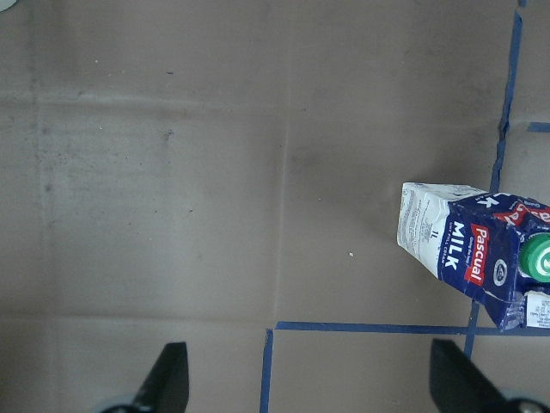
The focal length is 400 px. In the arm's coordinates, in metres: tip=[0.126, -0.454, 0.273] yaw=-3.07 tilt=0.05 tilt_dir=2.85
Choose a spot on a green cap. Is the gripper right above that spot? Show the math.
Green cap: at (535, 251)
Spot straight below the gripper: (277, 230)
Error right in the image ≈ 0.157 m
Error up in the image ≈ 0.016 m (measured in the arm's xy plane; from this camera angle, the point appears below the landing spot)
Image right, in the arm's axes = (cos(yaw), sin(yaw)) = (cos(-3.07), sin(-3.07)) = (-0.997, -0.072)
Image up, in the arm's axes = (-sin(yaw), cos(yaw)) = (0.072, -0.997)
Move = error right · image right + error up · image up = 0.157 · (-0.997, -0.072) + 0.016 · (0.072, -0.997) = (-0.155, -0.027) m
Goal = tip + move = (0.126, -0.454) + (-0.155, -0.027) = (-0.029, -0.481) m
Distance to move = √((-0.155)² + (-0.027)²) = 0.157 m
Lined up (within 0.02 m)? 0.157 ≥ 0.02, so no
